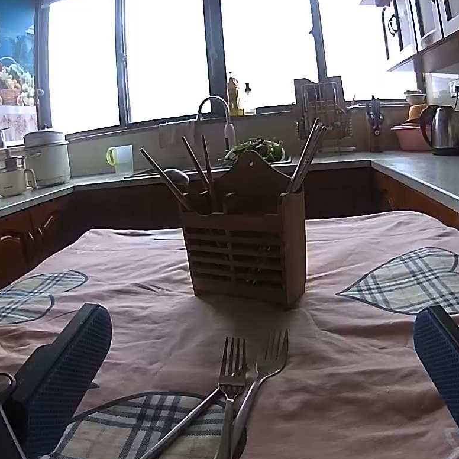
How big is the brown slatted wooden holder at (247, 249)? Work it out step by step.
Real span ≈ 18.4 cm
Edges: (240, 156), (244, 297)
Span in the image = √((244 − 240)² + (297 − 156)²) = 141 px
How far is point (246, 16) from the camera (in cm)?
214.5
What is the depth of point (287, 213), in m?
0.41
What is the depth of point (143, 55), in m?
2.25
